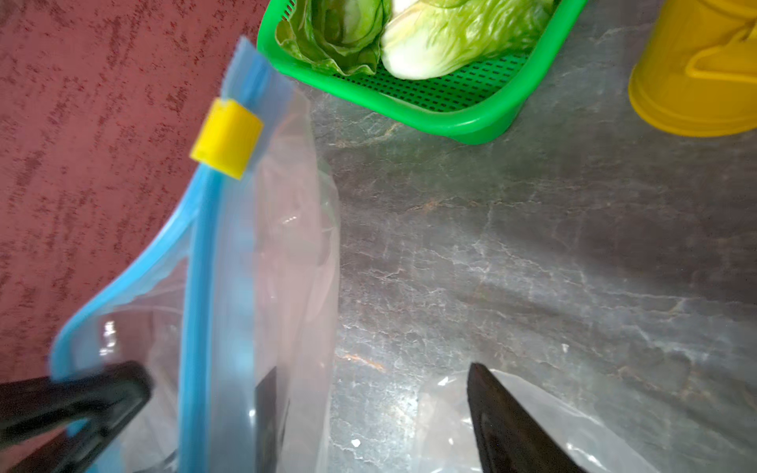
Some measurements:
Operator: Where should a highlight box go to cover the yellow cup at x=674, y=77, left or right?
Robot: Right
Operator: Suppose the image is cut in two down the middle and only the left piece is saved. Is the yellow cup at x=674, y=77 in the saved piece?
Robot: No
